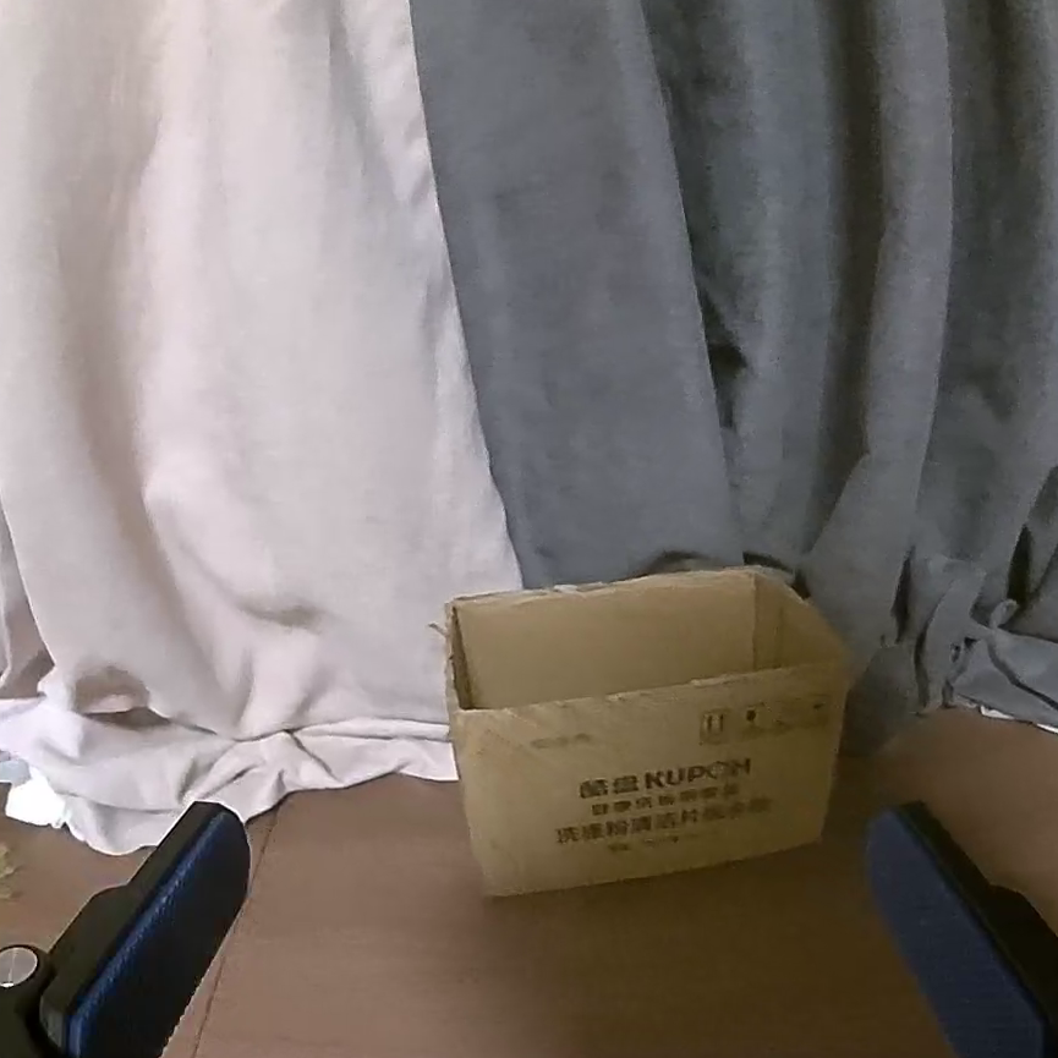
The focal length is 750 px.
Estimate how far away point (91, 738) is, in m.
0.51
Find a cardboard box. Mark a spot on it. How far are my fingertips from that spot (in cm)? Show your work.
Where the fingertips would meet: pixel (555, 787), depth ≈ 13.1 cm
Cardboard box: pixel (637, 725), depth ≈ 40.6 cm
Ahead = object depth − fingertip depth = 40.6 − 13.1 = 27.5 cm
Right of the fingertips ≈ 4.4 cm
Down from the fingertips ≈ 3.9 cm
Distance = √(ahead² + right² + down²) = √(27.5² + 4.4² + 3.9²) = 28.1 cm
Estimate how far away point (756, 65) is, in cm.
35.7
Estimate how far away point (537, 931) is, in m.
0.43
